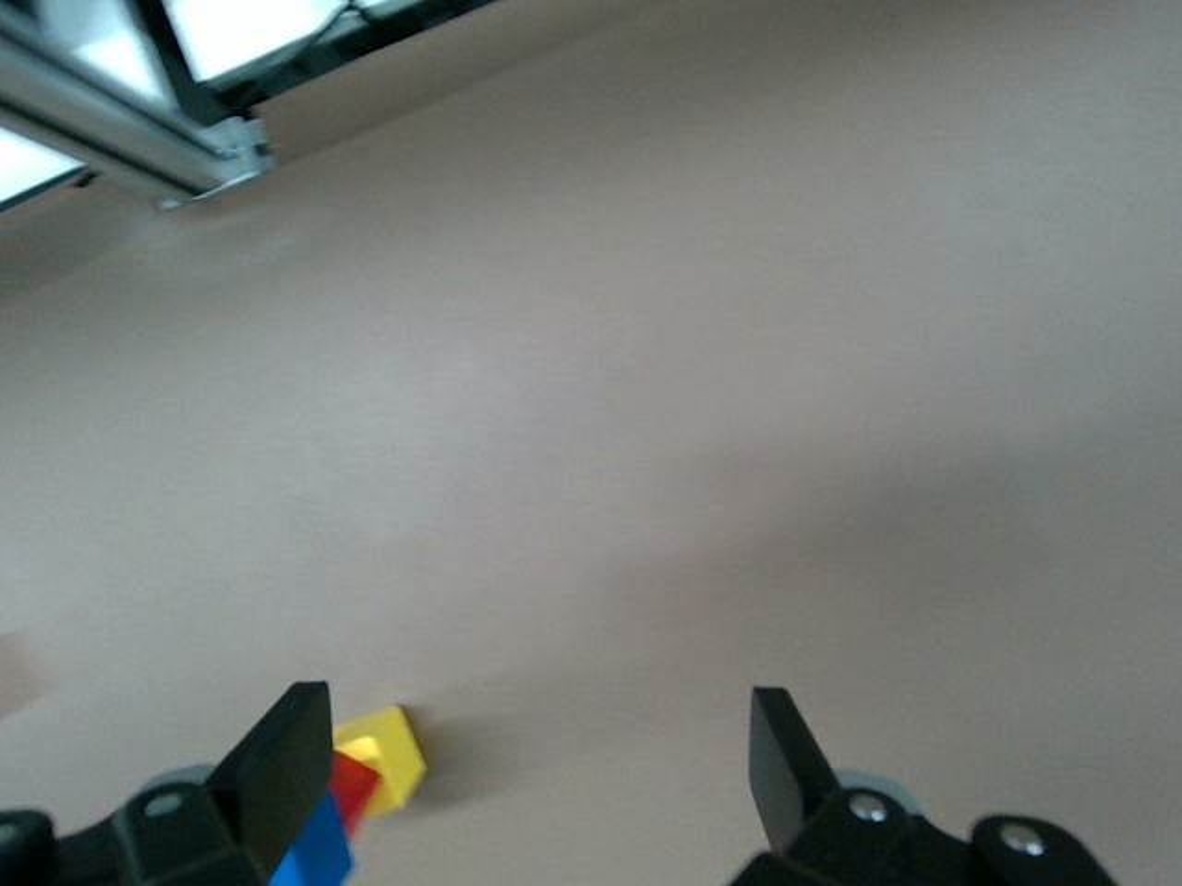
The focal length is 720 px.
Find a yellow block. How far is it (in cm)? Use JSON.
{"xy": [379, 739], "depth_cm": 45.0}
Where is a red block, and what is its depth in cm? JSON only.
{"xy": [355, 783], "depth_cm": 42.3}
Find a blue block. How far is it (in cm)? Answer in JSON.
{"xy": [318, 859], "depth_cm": 35.1}
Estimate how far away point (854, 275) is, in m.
0.44
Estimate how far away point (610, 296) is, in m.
0.46
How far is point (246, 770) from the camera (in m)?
0.12
